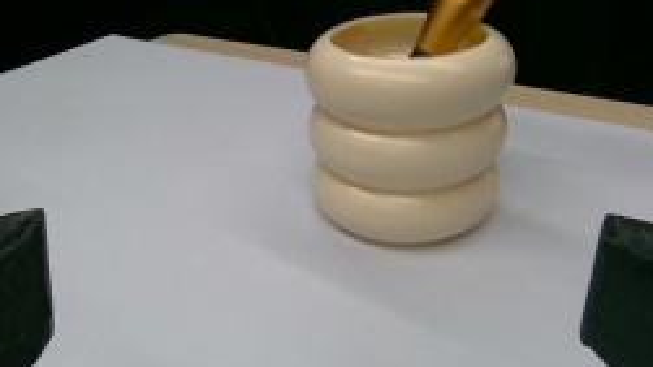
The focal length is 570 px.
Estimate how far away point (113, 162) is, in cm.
41.7
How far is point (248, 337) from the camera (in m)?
0.251
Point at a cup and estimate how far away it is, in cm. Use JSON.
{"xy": [407, 115], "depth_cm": 25.3}
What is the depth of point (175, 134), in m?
0.448
